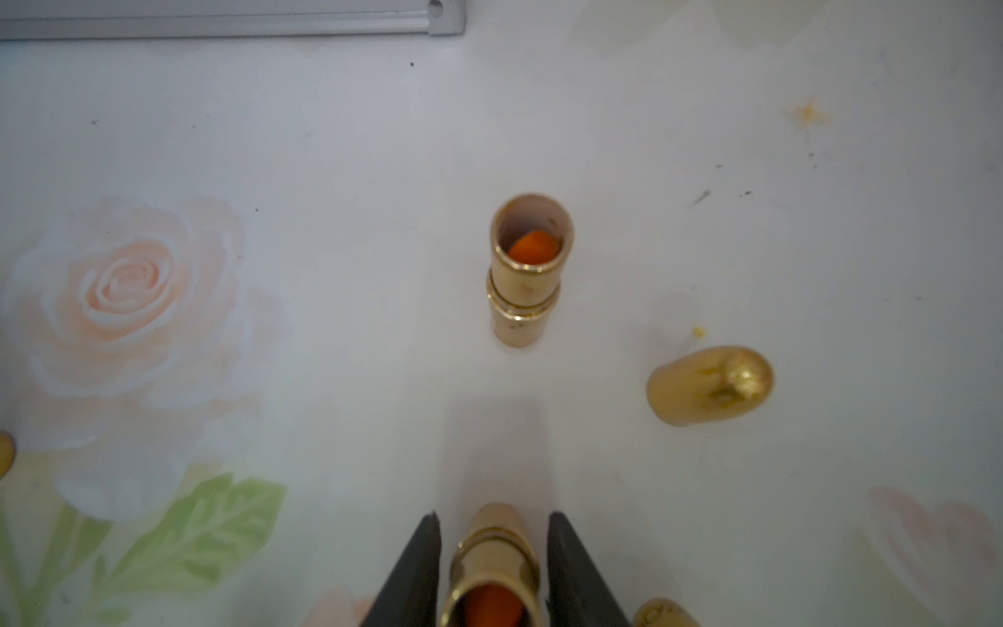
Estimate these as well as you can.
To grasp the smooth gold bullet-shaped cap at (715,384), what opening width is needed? I'd put it at 0.018 m.
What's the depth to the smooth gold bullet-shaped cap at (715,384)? About 0.087 m.
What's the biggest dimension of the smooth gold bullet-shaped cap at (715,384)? I make the smooth gold bullet-shaped cap at (715,384) about 0.037 m.
